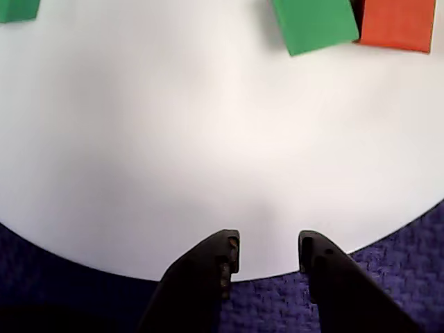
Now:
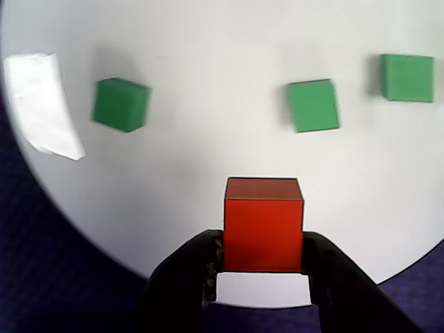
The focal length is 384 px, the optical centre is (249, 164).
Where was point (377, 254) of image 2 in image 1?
[397, 197]
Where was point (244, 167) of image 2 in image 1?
[189, 55]
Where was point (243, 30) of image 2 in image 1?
out of view
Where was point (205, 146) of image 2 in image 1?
[134, 28]
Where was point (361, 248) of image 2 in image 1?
[373, 187]
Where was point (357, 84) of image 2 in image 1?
out of view
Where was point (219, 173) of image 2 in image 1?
[153, 67]
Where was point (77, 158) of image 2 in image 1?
out of view
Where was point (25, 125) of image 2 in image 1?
out of view
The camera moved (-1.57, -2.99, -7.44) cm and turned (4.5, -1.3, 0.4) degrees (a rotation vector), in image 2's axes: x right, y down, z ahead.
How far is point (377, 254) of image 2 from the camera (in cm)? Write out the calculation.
In image 1: (397, 197)
Lens distortion: too large to triangulate
Depth by eye: about 20.5 cm
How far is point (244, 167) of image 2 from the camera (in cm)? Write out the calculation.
In image 1: (189, 55)
Lens distortion: too large to triangulate
Depth by eye: about 20.6 cm
